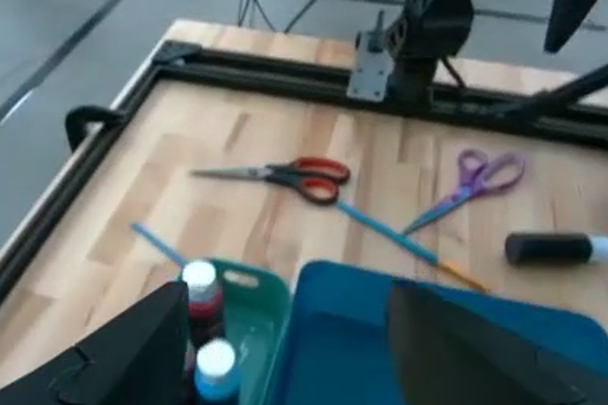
Operator: Along the gripper's pointing direction, how far is the fingertip plane from the small green tray at 258,298?
Robot: 33.5 cm
